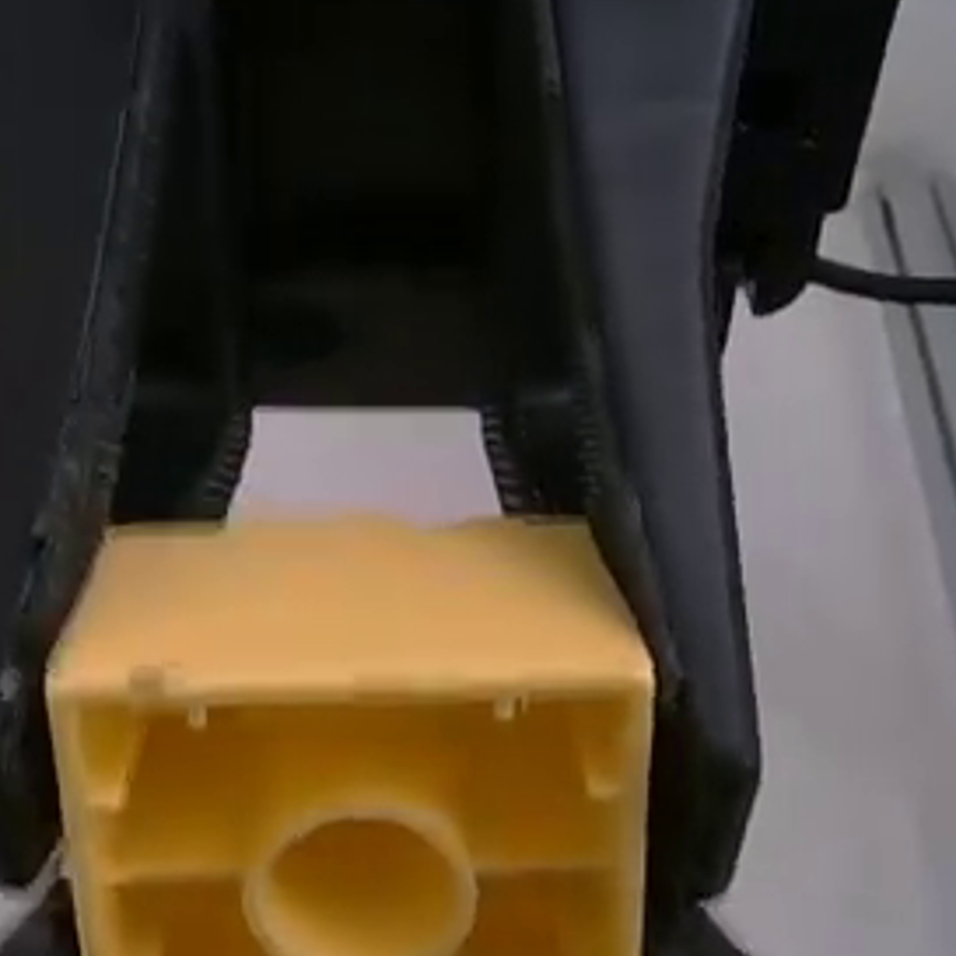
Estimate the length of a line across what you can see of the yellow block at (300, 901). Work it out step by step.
True span ≈ 3.2 cm
Endpoints: (78, 901), (639, 901)
Span in pixels = 639 - 78 = 561 px
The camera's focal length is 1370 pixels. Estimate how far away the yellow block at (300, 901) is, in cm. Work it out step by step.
Depth = focal length · true span / span in pixels = 1370 · 3.2 / 561 = 7.8 cm
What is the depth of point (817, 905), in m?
0.387
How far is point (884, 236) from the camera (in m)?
0.751
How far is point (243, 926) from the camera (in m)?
0.082
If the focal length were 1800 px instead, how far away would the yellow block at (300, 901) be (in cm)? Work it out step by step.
Depth = focal length · true span / span in pixels = 1800 · 3.2 / 561 = 10.3 cm
